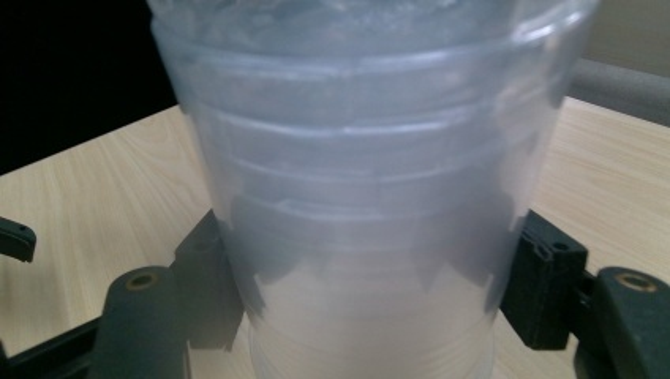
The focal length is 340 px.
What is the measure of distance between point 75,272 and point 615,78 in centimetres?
175.0

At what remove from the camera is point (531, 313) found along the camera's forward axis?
75 millimetres

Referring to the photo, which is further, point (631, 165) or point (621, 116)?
point (621, 116)

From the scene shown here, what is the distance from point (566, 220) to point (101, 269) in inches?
13.25

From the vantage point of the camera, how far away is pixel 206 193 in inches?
11.80

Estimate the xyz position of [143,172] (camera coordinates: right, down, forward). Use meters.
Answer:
(-0.186, -0.017, 0.333)

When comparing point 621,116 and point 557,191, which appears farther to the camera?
point 621,116

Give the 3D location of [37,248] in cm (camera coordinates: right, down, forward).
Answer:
(-23.8, 4.7, 27.4)

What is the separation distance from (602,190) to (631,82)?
1441 mm

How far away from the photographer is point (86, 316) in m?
0.223

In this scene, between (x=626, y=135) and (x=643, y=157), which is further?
(x=626, y=135)

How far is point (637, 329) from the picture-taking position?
5.3 centimetres

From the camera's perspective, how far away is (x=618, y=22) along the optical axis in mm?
1186

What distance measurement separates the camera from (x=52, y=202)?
0.314 meters

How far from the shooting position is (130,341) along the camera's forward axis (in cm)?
5.2

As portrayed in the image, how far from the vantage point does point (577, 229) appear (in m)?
0.232

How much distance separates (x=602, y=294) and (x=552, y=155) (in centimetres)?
26.9
